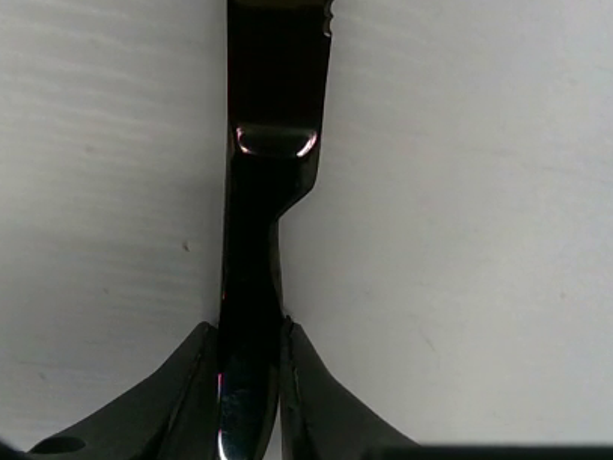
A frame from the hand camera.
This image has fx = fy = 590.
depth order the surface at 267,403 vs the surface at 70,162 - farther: The surface at 267,403.
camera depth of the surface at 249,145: 11.7cm.
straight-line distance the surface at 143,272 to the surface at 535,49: 9.7cm.
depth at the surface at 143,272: 13.9cm.
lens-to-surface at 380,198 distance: 13.5cm.
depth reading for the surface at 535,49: 12.2cm.
